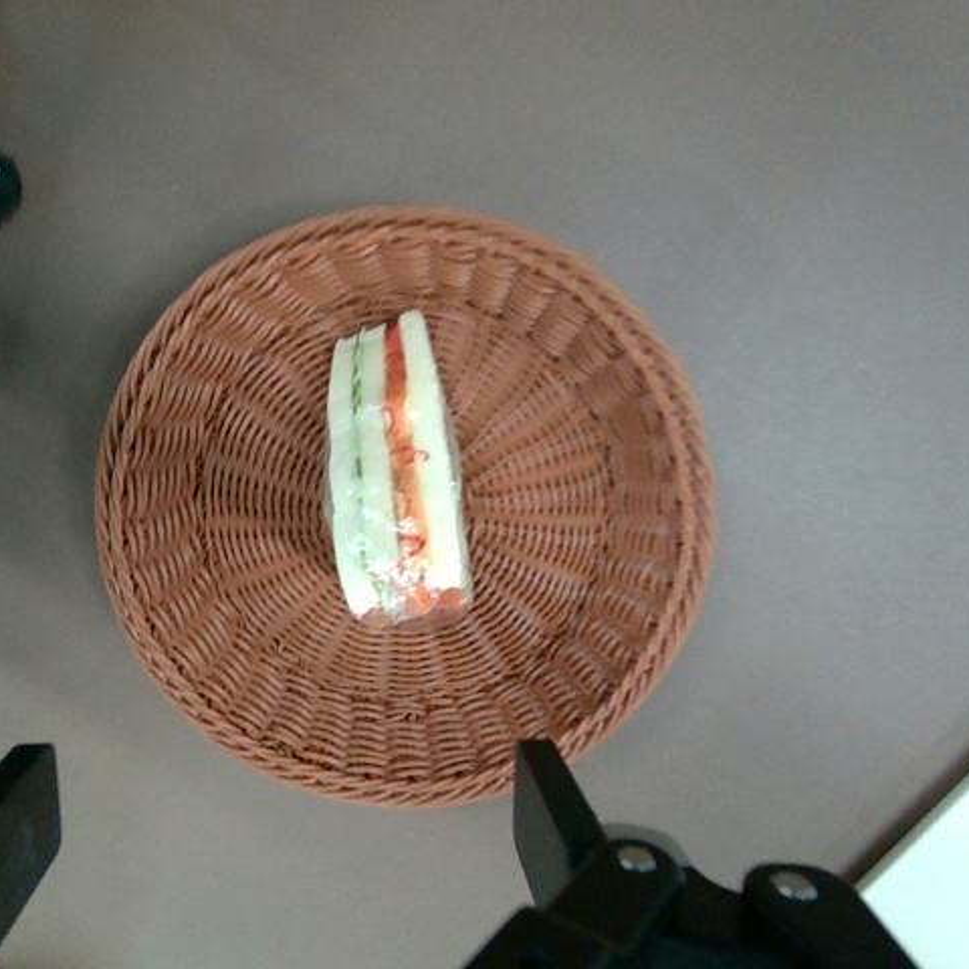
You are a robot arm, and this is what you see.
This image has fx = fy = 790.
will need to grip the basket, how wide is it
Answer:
roughly 29.1 cm
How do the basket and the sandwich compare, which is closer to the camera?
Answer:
the sandwich
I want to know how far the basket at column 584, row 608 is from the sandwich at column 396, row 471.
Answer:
roughly 15.5 cm
